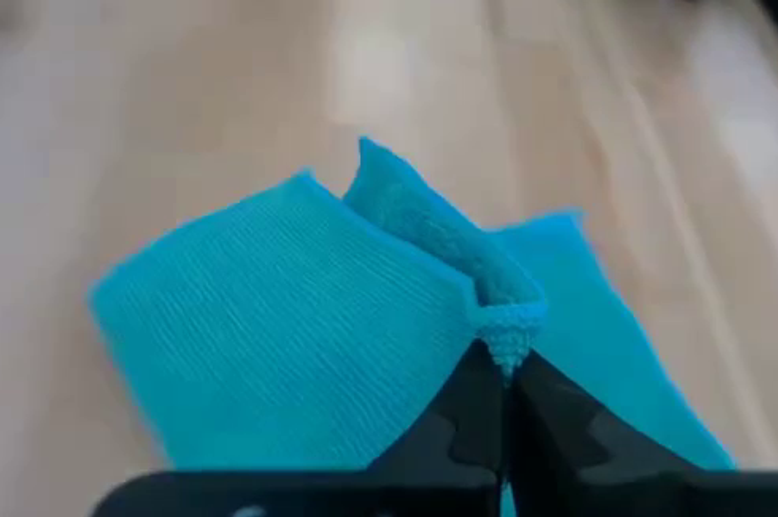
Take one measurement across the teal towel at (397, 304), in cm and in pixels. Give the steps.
Real size ≈ 20.5 cm
Endpoints: (92, 306), (621, 304)
Apparent size = sqrt((621 - 92)^2 + (306 - 304)^2) = 529 px
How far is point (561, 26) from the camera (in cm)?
32.8
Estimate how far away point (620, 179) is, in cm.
27.1
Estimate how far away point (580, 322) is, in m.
0.217
